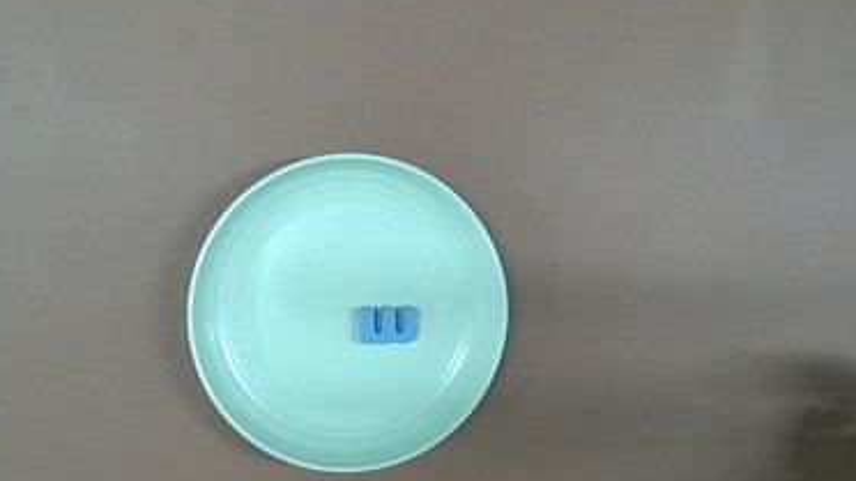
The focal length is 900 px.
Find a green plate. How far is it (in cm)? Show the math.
Location: (254, 242)
Edge pixels: (187, 314), (507, 314)
Span in pixels = 507 − 187 = 320 px
Real span ≈ 20.0 cm
Distance from the camera = focal length × real span / span in pixels = 900 × 20.0 / 320 = 56.2 cm
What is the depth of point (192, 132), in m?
0.55
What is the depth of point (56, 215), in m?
0.54
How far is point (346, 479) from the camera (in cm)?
58.8
